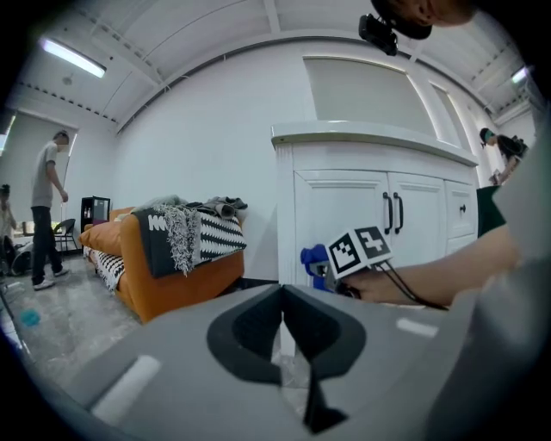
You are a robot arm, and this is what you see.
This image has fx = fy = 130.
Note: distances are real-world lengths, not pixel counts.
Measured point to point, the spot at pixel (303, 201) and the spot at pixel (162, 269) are 17.2 inches apart.
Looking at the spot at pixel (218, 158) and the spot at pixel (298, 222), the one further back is the spot at pixel (218, 158).
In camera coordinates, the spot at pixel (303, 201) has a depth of 13.7 inches.
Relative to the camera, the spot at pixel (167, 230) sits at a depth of 12.3 inches.
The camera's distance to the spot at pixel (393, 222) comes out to 12.1 inches.
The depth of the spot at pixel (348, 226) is 13.2 inches.
